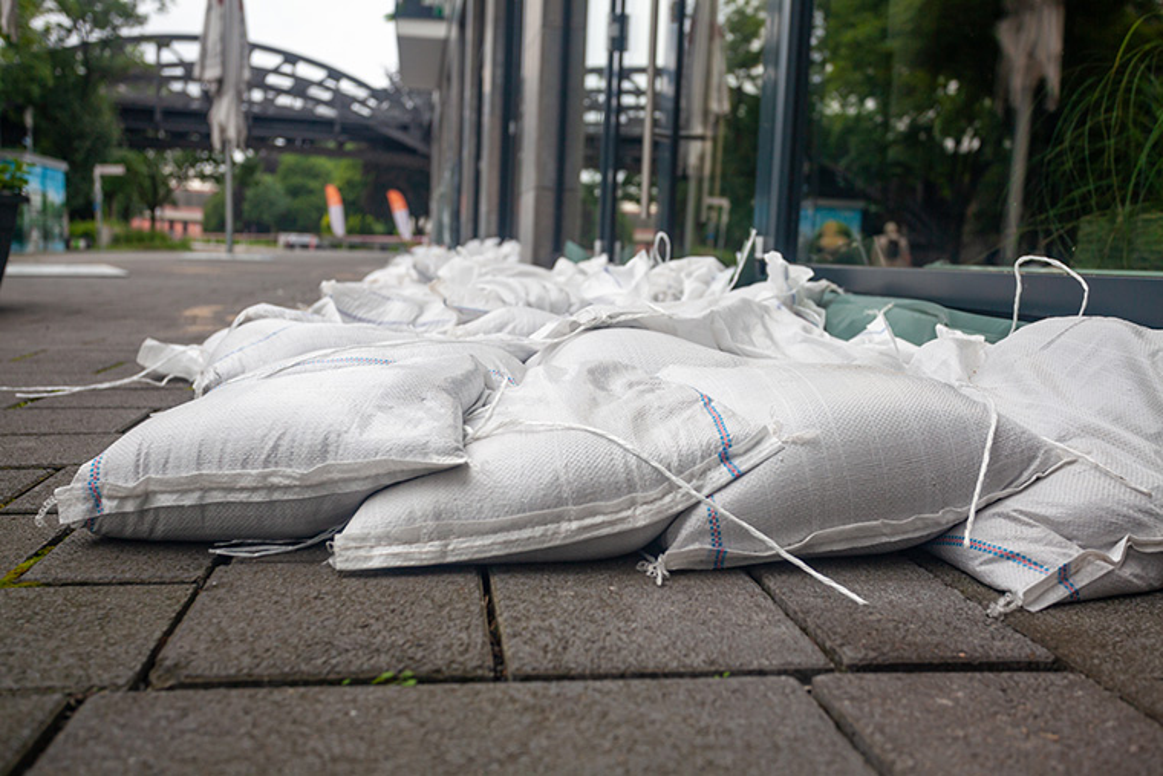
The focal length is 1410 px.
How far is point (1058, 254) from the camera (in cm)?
157.0
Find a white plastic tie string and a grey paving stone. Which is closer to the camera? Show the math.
White plastic tie string: pixel (689, 492), depth ≈ 109.1 cm
Grey paving stone: pixel (329, 626), depth ≈ 96.4 cm
Comparison: 96.4 < 109.1
Answer: grey paving stone
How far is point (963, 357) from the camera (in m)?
1.295
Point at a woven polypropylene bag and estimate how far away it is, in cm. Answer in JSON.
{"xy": [559, 475], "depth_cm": 108.8}
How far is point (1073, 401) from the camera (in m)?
1.160
